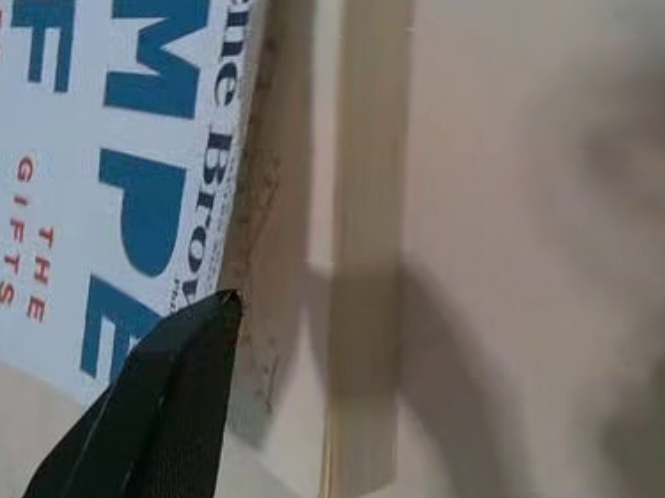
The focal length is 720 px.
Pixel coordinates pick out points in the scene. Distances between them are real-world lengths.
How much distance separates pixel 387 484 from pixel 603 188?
71mm

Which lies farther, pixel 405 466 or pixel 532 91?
pixel 405 466

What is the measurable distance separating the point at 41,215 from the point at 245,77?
70 millimetres

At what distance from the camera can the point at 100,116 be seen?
0.505 feet

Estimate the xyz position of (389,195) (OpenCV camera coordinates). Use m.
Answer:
(0.010, -0.009, 0.125)

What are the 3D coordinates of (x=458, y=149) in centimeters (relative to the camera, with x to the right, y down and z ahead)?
(2.1, -1.7, 11.8)

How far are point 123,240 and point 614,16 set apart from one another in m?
0.101

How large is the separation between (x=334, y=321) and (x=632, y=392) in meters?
0.049

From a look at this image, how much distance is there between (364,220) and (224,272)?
0.106 ft

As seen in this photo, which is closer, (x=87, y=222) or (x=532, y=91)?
(x=532, y=91)

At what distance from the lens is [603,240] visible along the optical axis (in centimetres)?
10.4

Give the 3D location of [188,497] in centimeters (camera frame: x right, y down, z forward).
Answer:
(-1.7, 2.9, 8.7)

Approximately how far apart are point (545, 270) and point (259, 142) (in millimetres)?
55

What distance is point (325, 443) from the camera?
0.129 metres

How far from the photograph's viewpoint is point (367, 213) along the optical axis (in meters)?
0.123

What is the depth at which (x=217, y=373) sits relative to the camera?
10.3 cm

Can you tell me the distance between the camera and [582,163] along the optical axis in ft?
0.341

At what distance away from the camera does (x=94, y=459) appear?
7.4 centimetres

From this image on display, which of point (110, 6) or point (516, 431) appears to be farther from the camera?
point (110, 6)

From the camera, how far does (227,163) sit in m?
0.126

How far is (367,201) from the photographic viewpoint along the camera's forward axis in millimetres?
123
